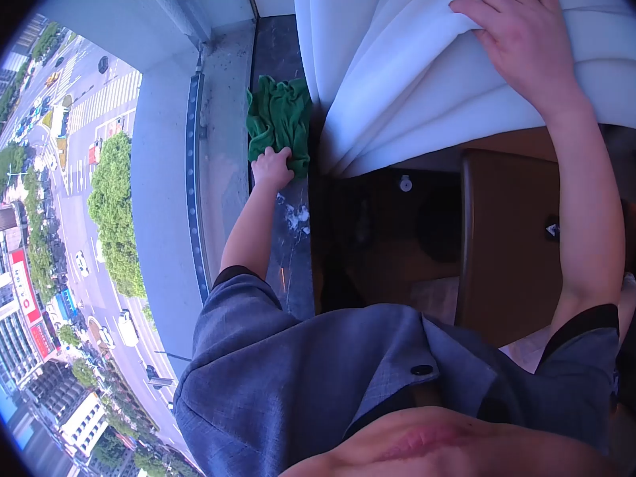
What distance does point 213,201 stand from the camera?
2.093 feet

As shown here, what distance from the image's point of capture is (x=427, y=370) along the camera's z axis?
0.152 m

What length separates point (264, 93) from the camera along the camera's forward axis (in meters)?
0.518

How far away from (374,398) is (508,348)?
1244mm

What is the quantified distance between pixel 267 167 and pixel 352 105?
0.682 ft

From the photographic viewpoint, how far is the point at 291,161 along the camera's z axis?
53.2 cm

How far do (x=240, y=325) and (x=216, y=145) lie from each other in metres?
0.567

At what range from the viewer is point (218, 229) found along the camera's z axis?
2.134 ft

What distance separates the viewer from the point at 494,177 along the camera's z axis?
0.435m

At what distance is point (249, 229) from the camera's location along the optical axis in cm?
38.1

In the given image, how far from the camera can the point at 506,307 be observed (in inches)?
18.52

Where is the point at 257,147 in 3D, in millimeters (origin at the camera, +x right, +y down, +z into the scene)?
(-144, -213, 534)

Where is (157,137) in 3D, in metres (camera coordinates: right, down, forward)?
(-0.524, -0.325, 0.618)

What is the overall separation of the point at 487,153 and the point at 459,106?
0.915ft

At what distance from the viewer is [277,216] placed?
59.7 cm

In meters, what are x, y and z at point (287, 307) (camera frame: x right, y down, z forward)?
(-0.081, 0.181, 0.626)
